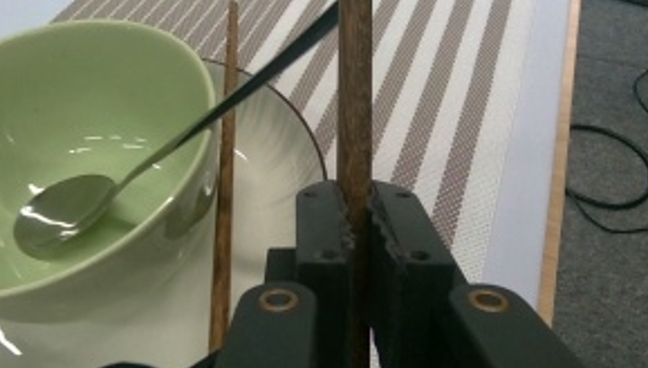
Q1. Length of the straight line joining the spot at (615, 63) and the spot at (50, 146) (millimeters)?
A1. Roughly 1360 mm in a straight line.

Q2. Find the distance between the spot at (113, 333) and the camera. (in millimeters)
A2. It's roughly 183 mm from the lens.

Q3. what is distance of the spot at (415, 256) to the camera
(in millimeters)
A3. About 76 mm.

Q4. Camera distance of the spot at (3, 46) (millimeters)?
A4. 190 mm or so.

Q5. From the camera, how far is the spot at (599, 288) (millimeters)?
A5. 884 mm from the camera.

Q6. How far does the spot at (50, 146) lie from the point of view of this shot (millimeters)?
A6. 213 mm from the camera.

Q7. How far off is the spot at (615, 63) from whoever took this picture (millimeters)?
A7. Somewhere near 1237 mm.

